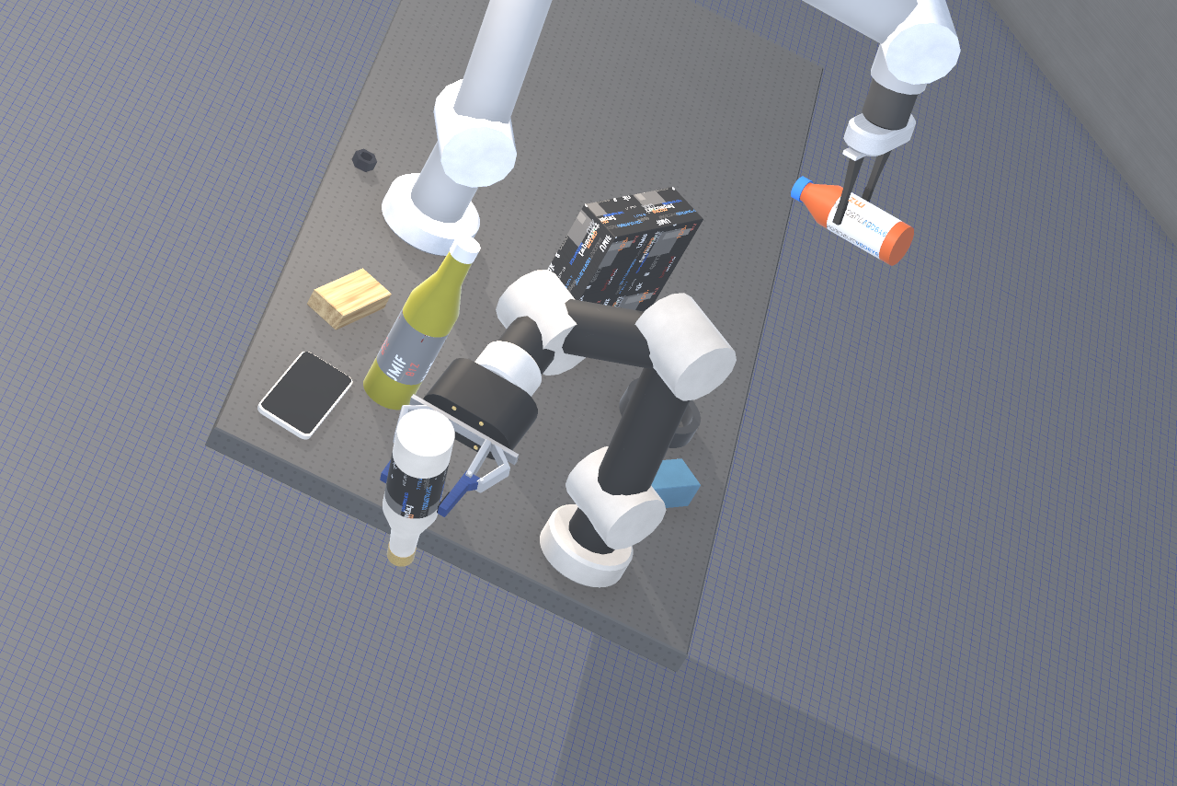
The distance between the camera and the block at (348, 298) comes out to 4.38 metres.
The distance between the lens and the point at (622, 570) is 4.22 metres.
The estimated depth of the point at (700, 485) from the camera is 4.39 metres.
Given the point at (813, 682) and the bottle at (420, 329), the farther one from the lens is the point at (813, 682).
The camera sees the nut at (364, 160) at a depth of 4.63 metres.
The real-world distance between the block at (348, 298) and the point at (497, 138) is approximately 0.27 metres.
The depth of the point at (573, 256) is 4.42 metres.
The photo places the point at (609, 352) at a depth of 4.05 metres.
